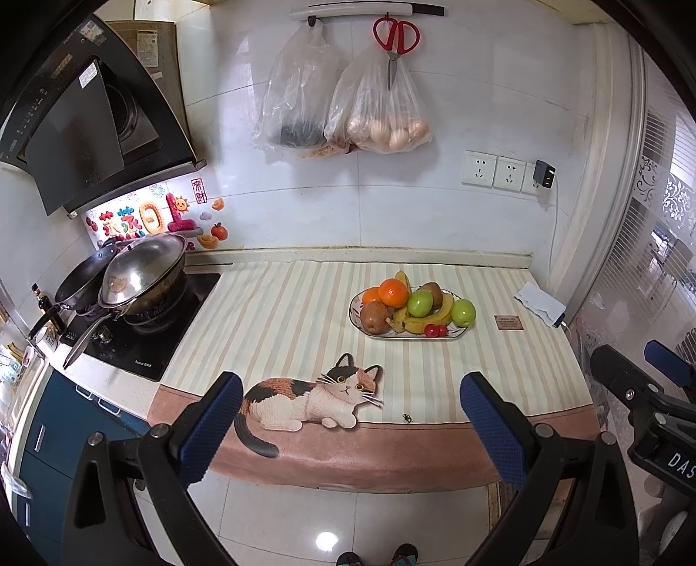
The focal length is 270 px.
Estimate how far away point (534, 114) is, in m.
0.43
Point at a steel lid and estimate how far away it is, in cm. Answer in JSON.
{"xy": [148, 258], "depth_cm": 54.5}
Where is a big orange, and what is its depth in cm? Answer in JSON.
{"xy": [392, 291], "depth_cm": 54.4}
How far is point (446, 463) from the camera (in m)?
0.36
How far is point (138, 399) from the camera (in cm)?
44.6
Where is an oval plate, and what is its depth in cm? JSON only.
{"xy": [353, 315], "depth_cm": 60.0}
